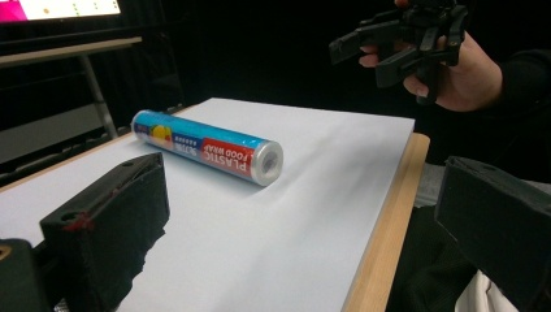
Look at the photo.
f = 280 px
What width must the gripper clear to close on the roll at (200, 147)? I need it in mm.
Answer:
58 mm
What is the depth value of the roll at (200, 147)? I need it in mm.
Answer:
414 mm
